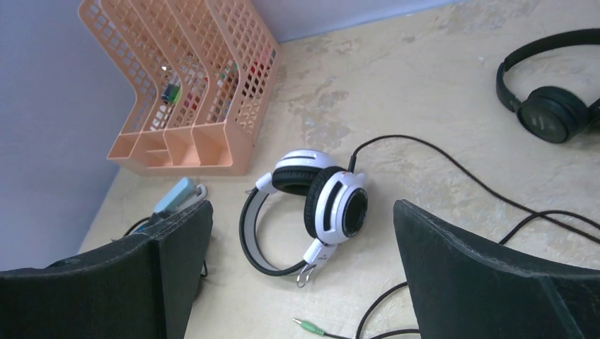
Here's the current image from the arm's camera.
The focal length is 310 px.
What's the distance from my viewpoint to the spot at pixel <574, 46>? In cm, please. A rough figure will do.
About 42 centimeters.
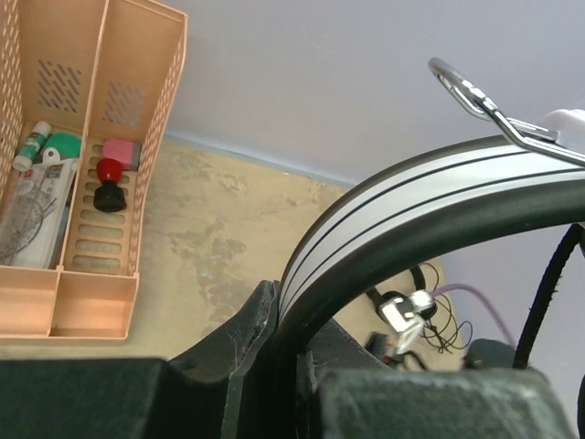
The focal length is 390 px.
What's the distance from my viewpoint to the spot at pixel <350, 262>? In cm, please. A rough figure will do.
About 8 centimeters.
